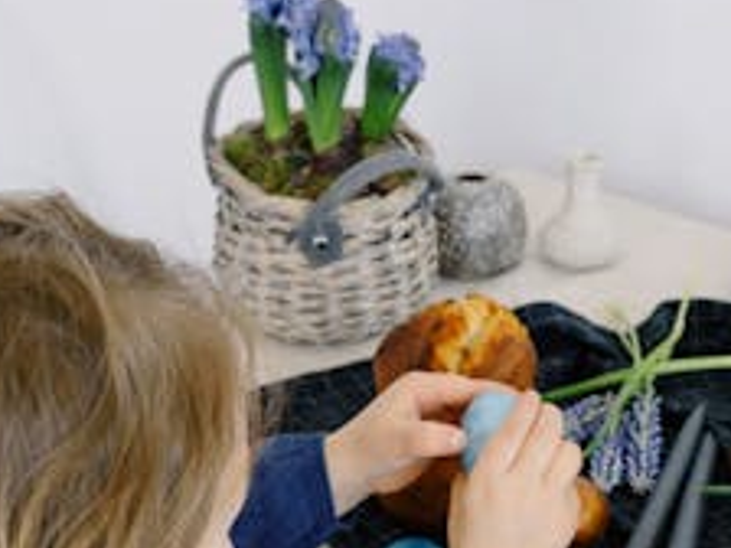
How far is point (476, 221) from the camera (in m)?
1.235
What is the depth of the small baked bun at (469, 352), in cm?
96.4
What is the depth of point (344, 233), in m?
1.119
